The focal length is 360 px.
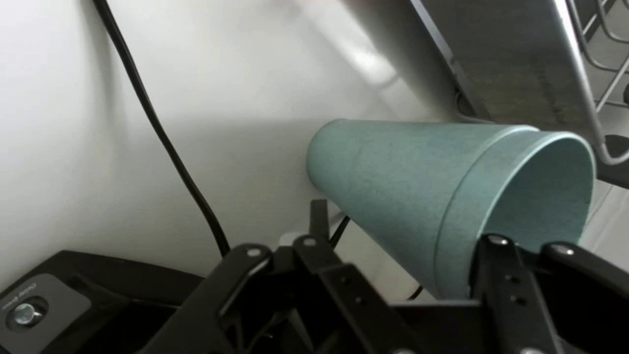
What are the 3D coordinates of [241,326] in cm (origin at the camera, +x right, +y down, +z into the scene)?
(-2.1, 4.1, 10.0)

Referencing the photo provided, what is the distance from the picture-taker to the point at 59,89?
17.0cm

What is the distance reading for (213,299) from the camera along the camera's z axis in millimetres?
94

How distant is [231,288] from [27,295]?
136 millimetres

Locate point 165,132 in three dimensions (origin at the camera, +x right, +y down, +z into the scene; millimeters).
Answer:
(-85, -27, 201)

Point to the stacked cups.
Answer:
(388, 162)

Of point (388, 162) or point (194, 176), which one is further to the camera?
point (194, 176)

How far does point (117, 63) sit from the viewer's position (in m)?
0.18

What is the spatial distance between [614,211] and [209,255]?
336mm

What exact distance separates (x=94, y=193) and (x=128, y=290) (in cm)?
5.5

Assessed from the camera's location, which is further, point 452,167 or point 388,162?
point 388,162

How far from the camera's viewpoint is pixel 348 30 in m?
0.24

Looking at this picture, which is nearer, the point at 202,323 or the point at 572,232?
the point at 202,323

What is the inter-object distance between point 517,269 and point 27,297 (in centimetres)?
20.6

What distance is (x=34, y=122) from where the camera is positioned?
16.9 cm

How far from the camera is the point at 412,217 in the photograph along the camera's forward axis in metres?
0.15

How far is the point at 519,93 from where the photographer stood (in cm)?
21.1

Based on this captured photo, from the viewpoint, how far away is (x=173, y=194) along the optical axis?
0.700 feet

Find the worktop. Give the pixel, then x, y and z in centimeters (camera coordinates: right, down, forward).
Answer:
(196, 73), at (-6.7, -5.9, 20.0)

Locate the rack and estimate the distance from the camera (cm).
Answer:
(531, 59), 18.0 cm
